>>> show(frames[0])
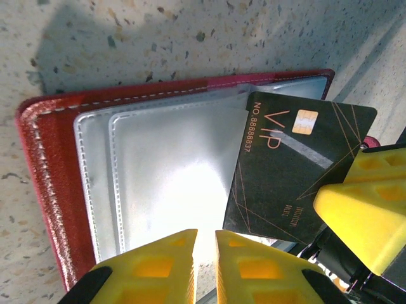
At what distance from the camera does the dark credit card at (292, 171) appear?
The dark credit card at (292, 171) lies at roughly 11.7 cm from the camera.
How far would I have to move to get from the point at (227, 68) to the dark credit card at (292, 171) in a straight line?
The vector from the point at (227, 68) to the dark credit card at (292, 171) has a length of 5.7 cm.
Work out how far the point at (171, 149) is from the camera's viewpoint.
In this image, the depth of the point at (171, 149) is roughly 8.9 cm.
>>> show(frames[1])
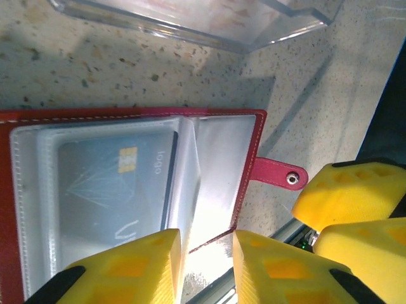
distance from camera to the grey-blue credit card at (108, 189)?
The estimated depth of the grey-blue credit card at (108, 189) from the camera is 9.9 cm.
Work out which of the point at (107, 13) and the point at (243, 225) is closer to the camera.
Of the point at (107, 13) and the point at (243, 225), the one in front from the camera's view is the point at (107, 13).
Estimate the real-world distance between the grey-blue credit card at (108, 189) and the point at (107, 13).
The vector from the grey-blue credit card at (108, 189) to the point at (107, 13) has a length of 6.5 cm.
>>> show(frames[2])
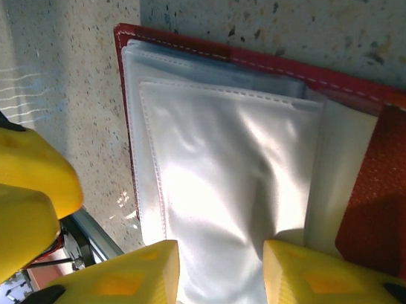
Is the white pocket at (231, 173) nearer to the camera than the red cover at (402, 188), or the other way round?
Of the two, the red cover at (402, 188) and the white pocket at (231, 173), the one nearest the camera is the red cover.
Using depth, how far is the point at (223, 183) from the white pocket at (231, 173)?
The segment joining the point at (223, 183) and the white pocket at (231, 173) has a length of 0.6 cm.
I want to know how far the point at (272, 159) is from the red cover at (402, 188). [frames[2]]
In the real scene, the point at (272, 159) and the red cover at (402, 188) are separated by 3.0 cm, point to point.
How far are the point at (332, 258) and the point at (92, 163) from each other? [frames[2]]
The straight-line distance between the point at (332, 258) and the point at (92, 163) is 18.6 cm.
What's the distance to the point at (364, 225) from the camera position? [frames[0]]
The point at (364, 225) sits 10.5 cm from the camera.
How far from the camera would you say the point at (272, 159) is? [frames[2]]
From the lens, the point at (272, 159) is about 7.5 cm away.
